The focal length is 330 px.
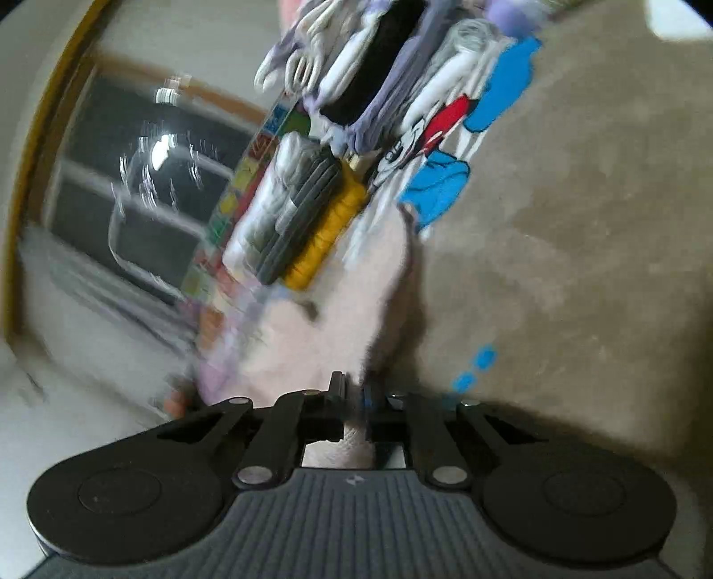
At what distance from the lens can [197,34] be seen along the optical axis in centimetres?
127.2

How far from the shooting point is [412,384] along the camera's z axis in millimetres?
133

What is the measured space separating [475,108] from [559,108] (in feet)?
0.326

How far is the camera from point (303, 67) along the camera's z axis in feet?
1.040

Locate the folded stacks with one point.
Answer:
[303,214]

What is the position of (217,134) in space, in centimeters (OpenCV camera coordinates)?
(-73.6, -90.1, 153.7)

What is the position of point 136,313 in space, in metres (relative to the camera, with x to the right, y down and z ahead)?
(-1.303, 0.079, 1.701)

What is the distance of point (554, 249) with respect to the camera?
0.091m

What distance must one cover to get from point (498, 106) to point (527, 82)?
0.027 meters

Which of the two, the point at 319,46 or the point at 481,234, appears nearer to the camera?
the point at 481,234

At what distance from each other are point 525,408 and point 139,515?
0.094 metres

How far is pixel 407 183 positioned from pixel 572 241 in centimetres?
21.3

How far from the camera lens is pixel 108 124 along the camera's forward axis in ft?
4.584

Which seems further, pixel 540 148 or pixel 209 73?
pixel 209 73

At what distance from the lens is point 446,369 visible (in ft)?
0.401

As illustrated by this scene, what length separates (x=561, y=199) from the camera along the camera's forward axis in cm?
9.2

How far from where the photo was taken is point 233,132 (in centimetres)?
154.4

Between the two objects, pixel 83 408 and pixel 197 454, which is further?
pixel 83 408
